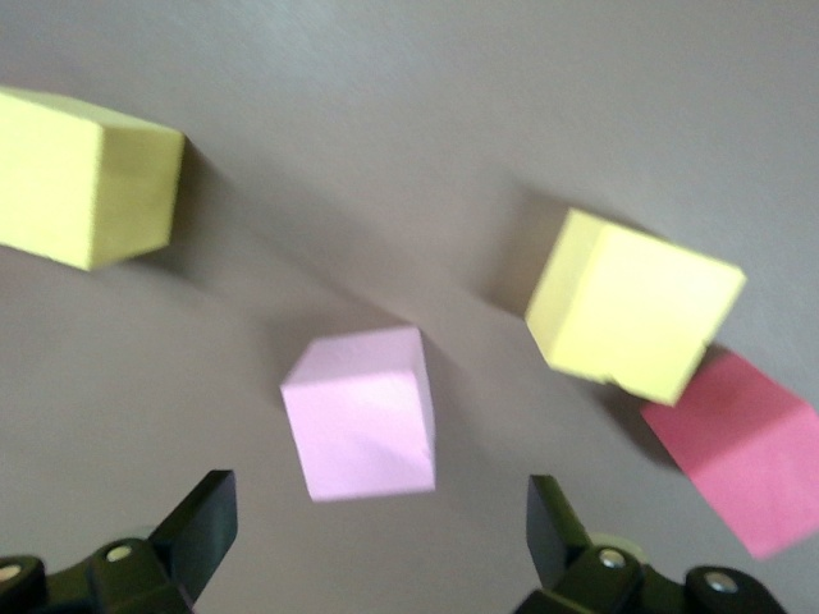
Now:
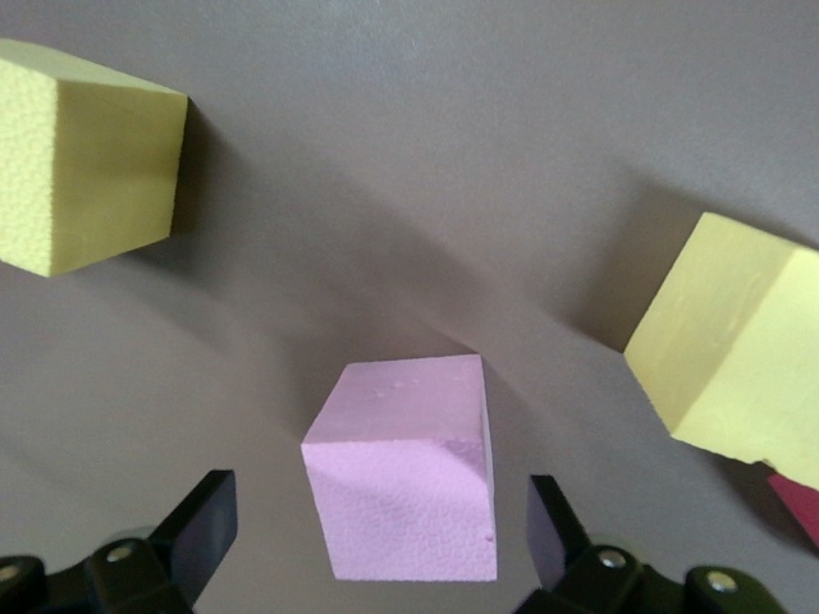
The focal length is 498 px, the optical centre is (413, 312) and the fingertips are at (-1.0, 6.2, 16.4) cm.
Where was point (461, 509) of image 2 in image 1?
[404, 433]
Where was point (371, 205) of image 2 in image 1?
[329, 214]
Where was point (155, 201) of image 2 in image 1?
[160, 214]
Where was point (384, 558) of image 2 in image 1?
[349, 478]
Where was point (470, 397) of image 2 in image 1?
[411, 354]
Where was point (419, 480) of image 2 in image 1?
[373, 413]
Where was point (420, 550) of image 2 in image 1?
[376, 469]
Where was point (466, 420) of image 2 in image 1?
[407, 366]
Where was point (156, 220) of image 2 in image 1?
[160, 229]
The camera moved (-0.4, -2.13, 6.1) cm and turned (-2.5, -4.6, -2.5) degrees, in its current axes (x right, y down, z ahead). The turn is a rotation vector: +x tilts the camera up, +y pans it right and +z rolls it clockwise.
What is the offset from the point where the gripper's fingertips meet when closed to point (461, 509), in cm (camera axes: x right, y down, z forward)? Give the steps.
Same point in image 1: (404, 433)
Lens distortion: small
With the camera's turn undone = (404, 433) rotated by (2.5, 4.6, 2.5) degrees = (439, 411)
Disparity in y = 411 - 509 = -98 px
Pixels from centre = 411 - 312 = 99 px
Depth = (focal length * move down - pixels from centre * move ahead) / disparity = (498 * (-2.13) - 99 * 6.1) / (-98) = (-1060.74 - 603.9) / (-98) = -1664.64 / (-98) = 17.0 cm
Right of the camera = (x - centre x) * depth / focal length = (461 - 413) * 17.0 / 498 = 1.6 cm
Down from the camera = (y - centre y) * depth / focal length = (509 - 312) * 17.0 / 498 = 6.7 cm
From the fingertips = (right, down, depth) - fingertips = (1.6, 6.7, 17.0) - (-1.0, 6.2, 16.4) = (2.6, 0.5, 0.6) cm
Between the fingers? maybe
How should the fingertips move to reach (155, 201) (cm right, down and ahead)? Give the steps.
Same point in image 1: (160, 214)
Lens distortion: small
With the camera's turn undone = (160, 214) rotated by (2.5, 4.6, 2.5) degrees = (211, 185)
Disparity in x = 211 - 155 = 56 px
Pixels from centre = 211 - 413 = -202 px
Depth = (focal length * move right - pixels from centre * move ahead) / disparity = (498 * (-0.4) - (-202) * 6.1) / 56 = (-199.2 - (-1232.2)) / 56 = 1033 / 56 = 18.4 cm
Right of the camera = (x - centre x) * depth / focal length = (155 - 413) * 18.4 / 498 = -9.5 cm
Down from the camera = (y - centre y) * depth / focal length = (201 - 312) * 18.4 / 498 = -4.1 cm
From the fingertips = (right, down, depth) - fingertips = (-9.5, -4.1, 18.4) - (-1.0, 6.2, 16.4) = (-8.5, -10.3, 2.0) cm
Between the fingers? no
